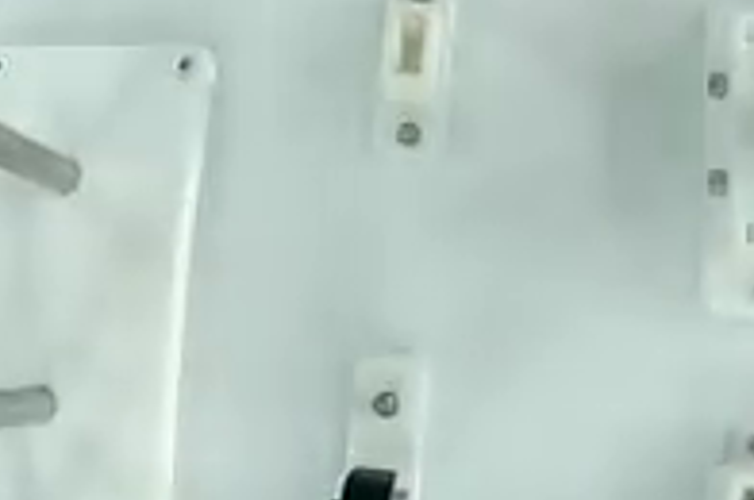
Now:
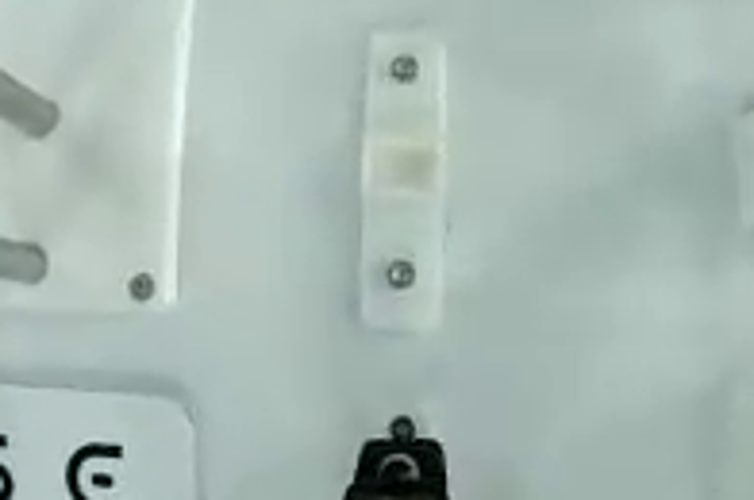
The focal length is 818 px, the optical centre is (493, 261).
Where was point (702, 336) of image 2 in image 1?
out of view
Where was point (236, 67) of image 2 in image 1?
[226, 374]
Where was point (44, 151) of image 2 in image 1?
[43, 437]
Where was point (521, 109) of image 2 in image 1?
[500, 444]
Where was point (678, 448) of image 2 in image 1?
out of view
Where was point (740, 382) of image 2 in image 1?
out of view
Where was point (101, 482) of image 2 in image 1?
out of view
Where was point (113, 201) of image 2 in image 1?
[111, 496]
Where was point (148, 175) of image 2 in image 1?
[142, 476]
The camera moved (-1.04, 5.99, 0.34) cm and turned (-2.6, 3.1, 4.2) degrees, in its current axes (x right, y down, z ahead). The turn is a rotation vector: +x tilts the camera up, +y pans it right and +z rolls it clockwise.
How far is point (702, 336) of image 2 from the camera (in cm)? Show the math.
Match in image 1: out of view, so can't triangulate
Depth by eye ≈ 15.9 cm
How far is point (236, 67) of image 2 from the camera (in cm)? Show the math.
Match in image 1: (226, 374)
Lens distortion: too large to triangulate
Depth by eye ≈ 15.6 cm
